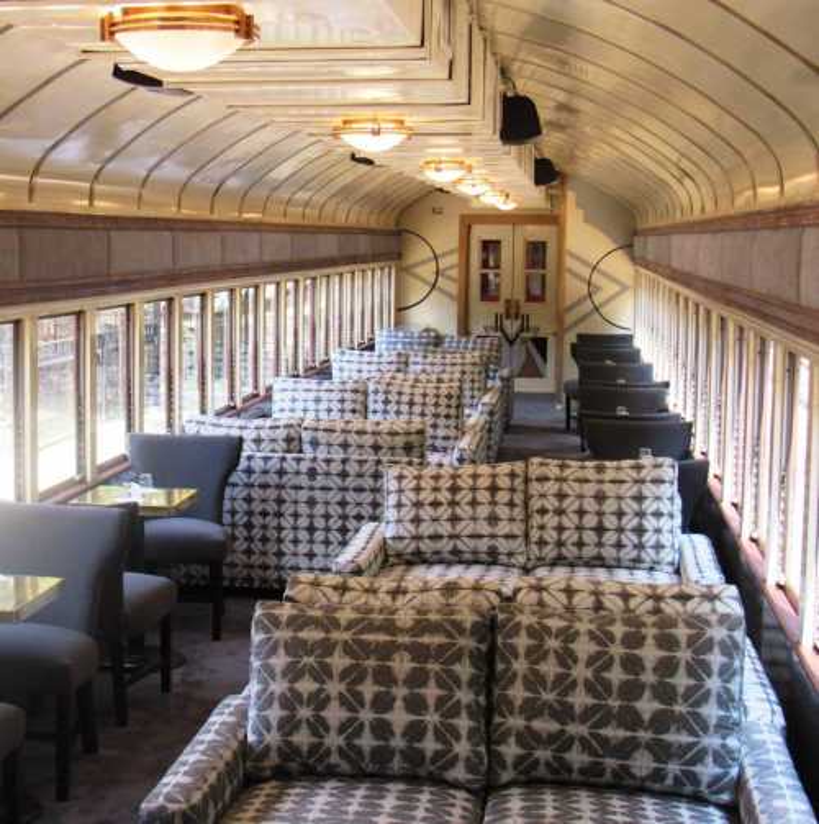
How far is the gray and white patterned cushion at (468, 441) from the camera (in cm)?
889.8
